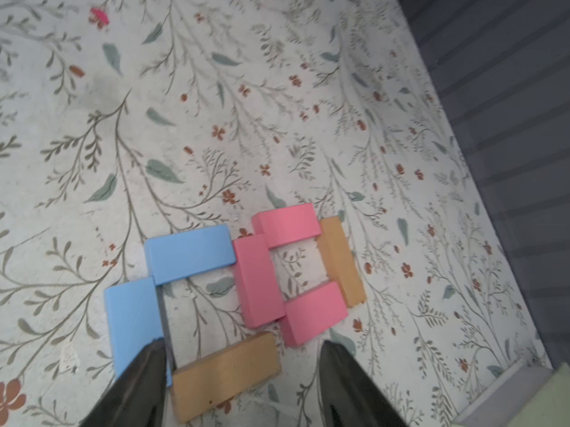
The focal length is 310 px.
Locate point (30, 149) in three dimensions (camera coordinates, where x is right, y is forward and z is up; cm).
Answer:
(-16.7, 17.7, 3.9)

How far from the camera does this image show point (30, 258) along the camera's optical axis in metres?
0.165

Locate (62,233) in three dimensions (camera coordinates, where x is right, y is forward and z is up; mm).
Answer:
(-141, 178, -12)

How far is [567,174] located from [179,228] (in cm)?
56.2

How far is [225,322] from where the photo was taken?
0.228 m

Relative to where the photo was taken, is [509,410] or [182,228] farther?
[509,410]

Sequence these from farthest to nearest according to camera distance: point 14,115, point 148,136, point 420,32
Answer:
point 420,32 → point 148,136 → point 14,115

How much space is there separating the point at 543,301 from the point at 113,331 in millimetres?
608

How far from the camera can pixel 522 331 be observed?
46.6 cm

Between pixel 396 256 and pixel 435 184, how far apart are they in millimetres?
158

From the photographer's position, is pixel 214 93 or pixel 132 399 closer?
pixel 132 399

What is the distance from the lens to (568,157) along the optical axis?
494 mm

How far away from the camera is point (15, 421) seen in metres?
0.146

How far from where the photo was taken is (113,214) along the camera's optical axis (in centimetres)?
19.9

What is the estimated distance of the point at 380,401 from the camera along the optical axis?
0.077 m

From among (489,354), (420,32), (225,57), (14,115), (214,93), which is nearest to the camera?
(14,115)

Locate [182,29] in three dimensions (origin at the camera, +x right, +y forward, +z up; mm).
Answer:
(-102, 278, 170)

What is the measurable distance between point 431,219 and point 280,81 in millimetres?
258

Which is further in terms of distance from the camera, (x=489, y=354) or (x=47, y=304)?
(x=489, y=354)

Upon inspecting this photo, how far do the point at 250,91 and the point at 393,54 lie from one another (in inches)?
13.21

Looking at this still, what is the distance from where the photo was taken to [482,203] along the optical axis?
0.526 metres

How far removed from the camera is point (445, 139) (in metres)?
0.528
